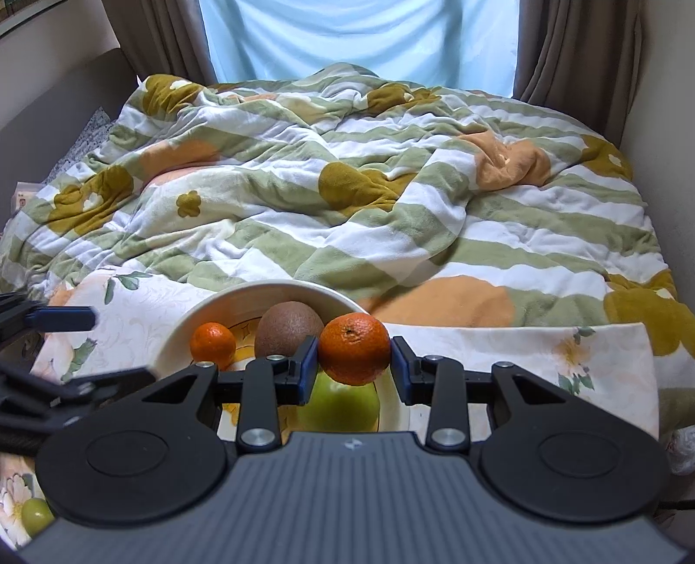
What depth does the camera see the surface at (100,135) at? 0.902 m
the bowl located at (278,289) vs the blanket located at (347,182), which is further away The blanket
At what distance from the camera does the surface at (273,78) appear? 1.245 m
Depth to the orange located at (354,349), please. 0.117 m
